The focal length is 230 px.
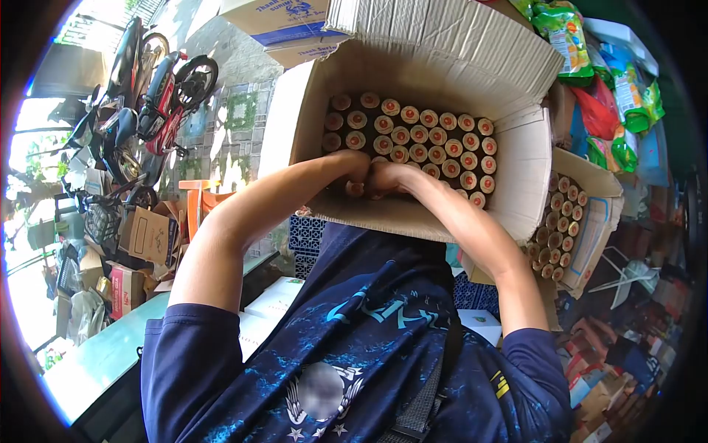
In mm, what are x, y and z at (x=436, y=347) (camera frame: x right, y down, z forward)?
(82, 124, 190)

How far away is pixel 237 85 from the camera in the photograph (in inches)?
55.03

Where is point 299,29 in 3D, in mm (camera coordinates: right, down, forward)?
(-141, -497, 416)

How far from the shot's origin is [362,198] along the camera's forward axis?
22.07 inches

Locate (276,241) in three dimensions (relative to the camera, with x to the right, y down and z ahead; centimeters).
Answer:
(-56.2, 13.7, 158.2)

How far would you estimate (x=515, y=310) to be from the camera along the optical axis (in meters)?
0.211

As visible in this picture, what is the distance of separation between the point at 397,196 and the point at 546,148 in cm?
39.8

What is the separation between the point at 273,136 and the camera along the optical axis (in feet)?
1.228

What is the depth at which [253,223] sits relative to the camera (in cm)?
23.5

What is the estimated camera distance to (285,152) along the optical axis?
344 mm

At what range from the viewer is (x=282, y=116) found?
353 mm

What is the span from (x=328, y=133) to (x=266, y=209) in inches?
14.21

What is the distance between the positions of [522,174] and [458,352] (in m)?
0.416

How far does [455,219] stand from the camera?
0.324 meters

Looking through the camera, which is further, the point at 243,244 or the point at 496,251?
the point at 496,251

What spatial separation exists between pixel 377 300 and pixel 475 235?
0.170m

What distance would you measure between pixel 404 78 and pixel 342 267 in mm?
433

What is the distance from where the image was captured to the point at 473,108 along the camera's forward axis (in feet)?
1.541

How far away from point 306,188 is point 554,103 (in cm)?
72.2
